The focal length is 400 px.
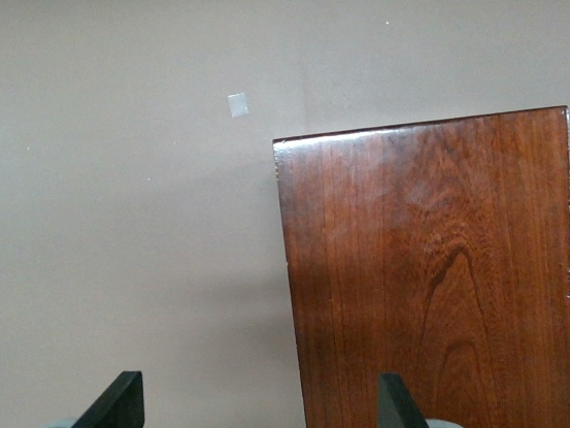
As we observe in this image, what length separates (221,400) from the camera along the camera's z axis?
0.602 m

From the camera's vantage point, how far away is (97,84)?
0.574m

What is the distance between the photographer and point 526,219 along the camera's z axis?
0.352 m

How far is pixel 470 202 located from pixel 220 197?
342 mm

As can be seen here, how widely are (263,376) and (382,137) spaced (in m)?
0.414

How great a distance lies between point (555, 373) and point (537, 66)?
1.312ft

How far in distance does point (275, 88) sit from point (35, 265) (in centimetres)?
44.6

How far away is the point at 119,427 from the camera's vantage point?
127 millimetres

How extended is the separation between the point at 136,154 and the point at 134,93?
0.279ft

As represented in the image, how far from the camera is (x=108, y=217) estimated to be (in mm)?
589

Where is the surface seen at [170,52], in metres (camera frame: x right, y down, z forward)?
(-0.160, -0.225, 0.565)

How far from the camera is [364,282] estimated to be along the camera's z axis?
1.197 feet

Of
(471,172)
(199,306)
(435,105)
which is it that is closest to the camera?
(471,172)

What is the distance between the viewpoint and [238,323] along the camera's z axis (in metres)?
0.591

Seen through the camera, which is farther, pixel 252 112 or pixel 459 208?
pixel 252 112

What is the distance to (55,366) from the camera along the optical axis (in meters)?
0.611

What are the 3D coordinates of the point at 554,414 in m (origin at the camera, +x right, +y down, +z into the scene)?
(0.254, 0.189, 0.365)

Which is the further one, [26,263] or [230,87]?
[26,263]

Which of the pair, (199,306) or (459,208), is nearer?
(459,208)

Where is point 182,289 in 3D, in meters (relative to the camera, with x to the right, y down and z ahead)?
(-0.152, 0.112, 0.591)

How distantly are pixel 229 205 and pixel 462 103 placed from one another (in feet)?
1.156

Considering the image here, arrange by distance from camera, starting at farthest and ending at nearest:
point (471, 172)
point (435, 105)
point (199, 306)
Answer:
1. point (199, 306)
2. point (435, 105)
3. point (471, 172)

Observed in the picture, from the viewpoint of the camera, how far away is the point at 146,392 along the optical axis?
0.607m
